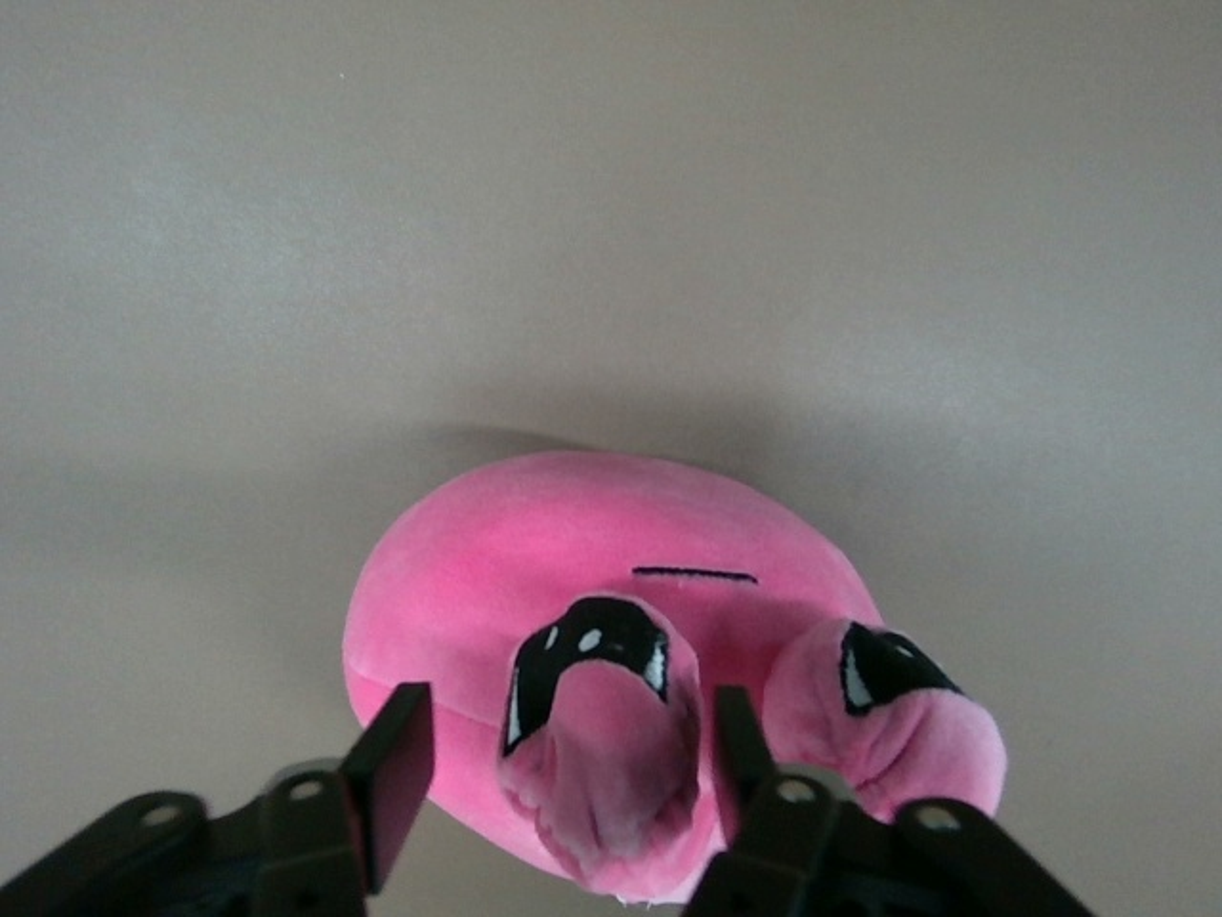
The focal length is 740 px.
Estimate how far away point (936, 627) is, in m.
0.348
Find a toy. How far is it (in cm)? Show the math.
Location: (499, 606)
Edges: (498, 846), (829, 543)
Size in the image = √((829 - 498)² + (846 - 543)²) = 449 px
Real size ≈ 12.6 cm
Depth = focal length × real size / size in the image = 740 × 12.6 / 449 = 20.8 cm
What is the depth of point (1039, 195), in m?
0.321
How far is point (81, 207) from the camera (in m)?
0.269
